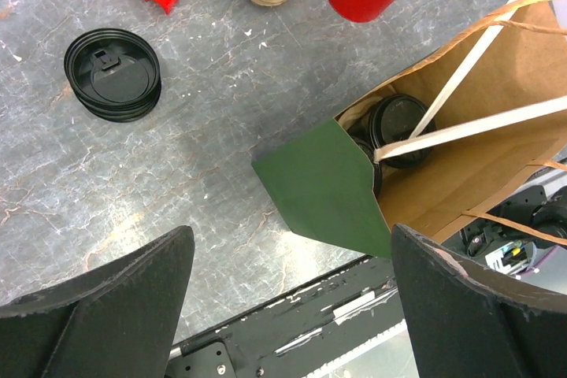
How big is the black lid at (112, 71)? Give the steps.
Physical size ≈ 10.1 cm
Opposite edges: (108, 28), (117, 121)
Size in pixels = √((117 - 108)² + (121 - 28)²) = 93 px
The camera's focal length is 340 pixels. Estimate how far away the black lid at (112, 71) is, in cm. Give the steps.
Depth = focal length · physical size / size in pixels = 340 · 10.1 / 93 = 36.9 cm
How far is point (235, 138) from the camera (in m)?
0.451
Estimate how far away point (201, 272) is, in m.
0.435
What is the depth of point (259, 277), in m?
0.458
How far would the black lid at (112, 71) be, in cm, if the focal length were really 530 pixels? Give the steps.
Depth = focal length · physical size / size in pixels = 530 · 10.1 / 93 = 57.6 cm
